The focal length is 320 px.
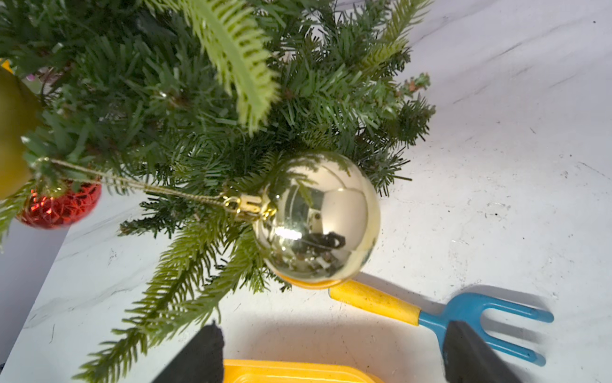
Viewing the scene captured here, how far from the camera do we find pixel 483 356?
0.256ft

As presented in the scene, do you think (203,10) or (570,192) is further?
(570,192)

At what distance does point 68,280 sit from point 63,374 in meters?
0.15

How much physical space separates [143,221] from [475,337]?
0.17 meters

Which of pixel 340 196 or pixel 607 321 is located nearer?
pixel 340 196

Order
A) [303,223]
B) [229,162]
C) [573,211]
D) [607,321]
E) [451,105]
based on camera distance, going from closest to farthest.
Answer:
[303,223] → [229,162] → [607,321] → [573,211] → [451,105]

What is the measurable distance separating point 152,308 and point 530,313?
0.994 ft

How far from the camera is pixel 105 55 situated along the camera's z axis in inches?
5.35

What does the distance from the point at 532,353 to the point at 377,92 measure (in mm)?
270

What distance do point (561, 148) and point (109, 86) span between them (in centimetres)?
39.8

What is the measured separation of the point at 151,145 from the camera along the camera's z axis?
126 millimetres

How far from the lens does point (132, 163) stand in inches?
5.30

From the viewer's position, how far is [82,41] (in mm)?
130

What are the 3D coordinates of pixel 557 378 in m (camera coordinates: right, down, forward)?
(0.218, 0.149, 0.271)

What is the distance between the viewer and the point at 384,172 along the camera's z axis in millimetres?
204

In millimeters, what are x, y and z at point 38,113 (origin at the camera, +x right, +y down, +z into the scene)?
(-104, -29, 129)

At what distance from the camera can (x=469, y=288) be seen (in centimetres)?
32.2

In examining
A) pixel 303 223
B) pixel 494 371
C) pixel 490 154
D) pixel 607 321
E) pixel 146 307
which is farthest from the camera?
pixel 490 154

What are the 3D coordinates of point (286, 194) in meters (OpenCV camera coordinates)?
(-0.008, 0.001, 0.136)

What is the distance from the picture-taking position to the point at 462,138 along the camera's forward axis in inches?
14.54

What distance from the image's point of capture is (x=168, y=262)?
0.559 ft

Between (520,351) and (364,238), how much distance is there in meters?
0.24

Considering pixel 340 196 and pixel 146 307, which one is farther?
pixel 146 307
